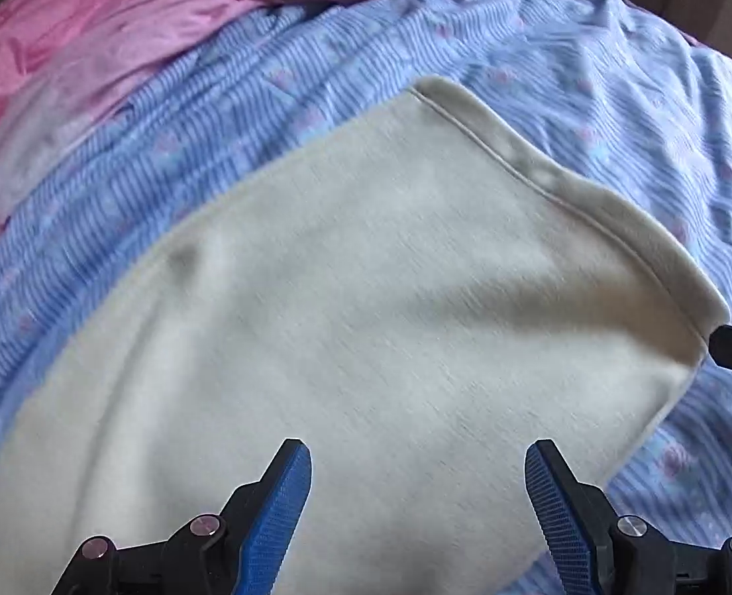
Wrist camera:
Question: what is distance of the cream pants at (356,324) to the camera
Use cm.
Answer: 19.4 cm.

Question: Compare the depth of the point at (287,187) and the point at (540,256); which is closer to the camera?
Answer: The point at (540,256).

Question: How much is the distance from the point at (238,503) to the point at (287,187)? Use cm.
Answer: 19.0 cm.

Question: Work out how far the point at (654,465) is from the camera's viewpoint. Use cm.
Answer: 14.1 cm.

Question: distance from camera to the point at (330,366)? Use cm.
Answer: 18.6 cm.

